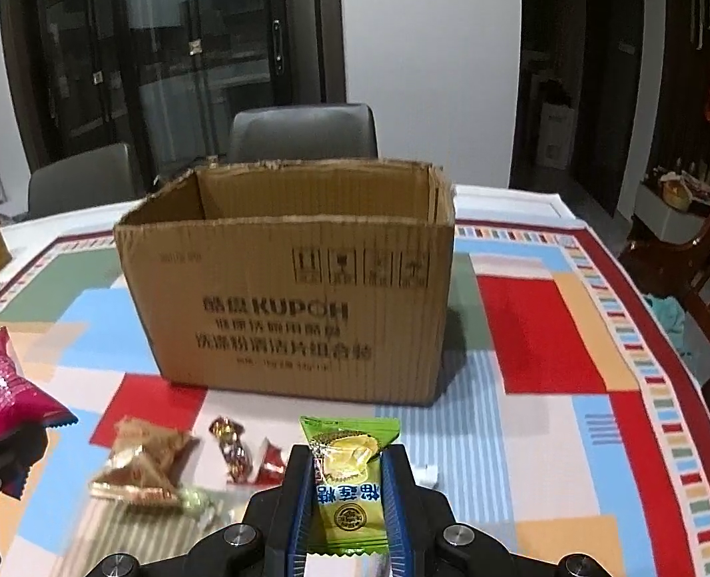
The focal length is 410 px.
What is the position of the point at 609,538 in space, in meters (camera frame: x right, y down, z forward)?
(0.173, 0.158, 0.197)

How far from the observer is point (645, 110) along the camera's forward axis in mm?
1853

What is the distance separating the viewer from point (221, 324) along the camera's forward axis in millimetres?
277

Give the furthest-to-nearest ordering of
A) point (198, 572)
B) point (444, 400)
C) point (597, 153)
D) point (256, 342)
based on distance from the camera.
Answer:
point (597, 153)
point (444, 400)
point (256, 342)
point (198, 572)

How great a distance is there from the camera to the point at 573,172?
3.06 m

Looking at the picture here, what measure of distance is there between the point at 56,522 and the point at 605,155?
129.19 inches

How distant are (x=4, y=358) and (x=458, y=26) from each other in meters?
1.42

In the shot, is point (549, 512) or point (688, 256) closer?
point (549, 512)

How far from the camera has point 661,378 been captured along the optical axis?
0.30 meters

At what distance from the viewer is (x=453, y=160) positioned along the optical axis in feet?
4.54

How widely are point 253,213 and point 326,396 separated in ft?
0.62

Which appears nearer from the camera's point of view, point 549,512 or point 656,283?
point 549,512

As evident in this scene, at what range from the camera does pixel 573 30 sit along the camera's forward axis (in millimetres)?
2590

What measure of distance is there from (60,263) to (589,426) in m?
0.76

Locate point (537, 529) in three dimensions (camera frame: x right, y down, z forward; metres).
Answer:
(0.120, 0.150, 0.212)

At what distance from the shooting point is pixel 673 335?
56.5cm

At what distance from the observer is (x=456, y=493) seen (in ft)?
0.79

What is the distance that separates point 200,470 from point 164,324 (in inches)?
4.37

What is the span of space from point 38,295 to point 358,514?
615mm

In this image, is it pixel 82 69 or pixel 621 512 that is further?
pixel 82 69

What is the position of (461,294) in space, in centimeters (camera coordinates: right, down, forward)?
(11.3, 0.4, 42.7)

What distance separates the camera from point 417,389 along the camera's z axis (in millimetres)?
289

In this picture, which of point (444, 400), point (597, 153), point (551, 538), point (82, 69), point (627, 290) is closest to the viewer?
point (551, 538)
